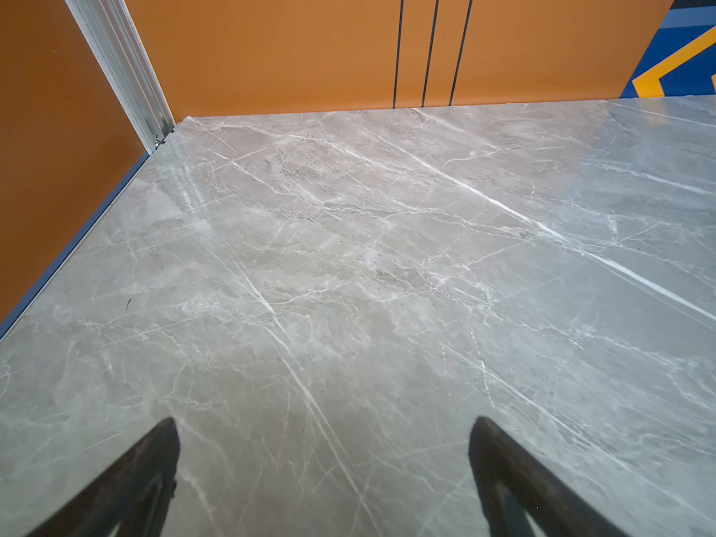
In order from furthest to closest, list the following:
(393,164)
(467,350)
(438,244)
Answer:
(393,164) → (438,244) → (467,350)

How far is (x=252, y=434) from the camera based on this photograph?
0.503 feet

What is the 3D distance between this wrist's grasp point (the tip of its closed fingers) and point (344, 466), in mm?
65

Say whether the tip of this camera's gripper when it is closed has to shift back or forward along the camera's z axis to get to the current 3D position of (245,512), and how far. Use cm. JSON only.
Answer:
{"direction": "forward", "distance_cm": 3.9}

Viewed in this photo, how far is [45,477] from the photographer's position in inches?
5.43

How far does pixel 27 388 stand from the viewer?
0.165 meters

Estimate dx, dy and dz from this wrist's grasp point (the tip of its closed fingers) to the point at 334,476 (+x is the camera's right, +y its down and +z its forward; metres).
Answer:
(-0.001, 0.043, 0.049)

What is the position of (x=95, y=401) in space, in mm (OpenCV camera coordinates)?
(-152, 72, 161)

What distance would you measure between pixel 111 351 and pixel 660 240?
385mm

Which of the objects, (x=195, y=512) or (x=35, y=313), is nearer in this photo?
(x=195, y=512)

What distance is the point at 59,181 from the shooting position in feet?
0.901

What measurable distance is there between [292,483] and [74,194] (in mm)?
351

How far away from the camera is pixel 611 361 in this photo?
18.0 cm

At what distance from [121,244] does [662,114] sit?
0.559 metres

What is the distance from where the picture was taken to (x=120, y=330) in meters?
0.189

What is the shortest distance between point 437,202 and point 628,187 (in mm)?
159

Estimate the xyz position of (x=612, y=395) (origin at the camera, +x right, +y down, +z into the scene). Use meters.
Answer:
(0.130, 0.061, 0.169)

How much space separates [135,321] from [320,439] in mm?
147

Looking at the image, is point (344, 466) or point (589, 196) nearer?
point (344, 466)

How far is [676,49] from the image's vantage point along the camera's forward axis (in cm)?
37.1

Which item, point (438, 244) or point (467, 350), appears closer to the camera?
point (467, 350)

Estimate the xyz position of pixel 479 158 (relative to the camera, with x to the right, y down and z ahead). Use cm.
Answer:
(11.9, -10.2, 31.0)

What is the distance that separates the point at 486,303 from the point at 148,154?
452 mm

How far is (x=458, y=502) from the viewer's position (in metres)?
0.139

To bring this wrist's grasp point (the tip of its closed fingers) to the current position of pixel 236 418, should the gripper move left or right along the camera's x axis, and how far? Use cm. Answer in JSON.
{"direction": "left", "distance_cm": 5.6}

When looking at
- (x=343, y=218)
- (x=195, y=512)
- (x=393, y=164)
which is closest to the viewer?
(x=195, y=512)

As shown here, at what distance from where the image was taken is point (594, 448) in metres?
0.154
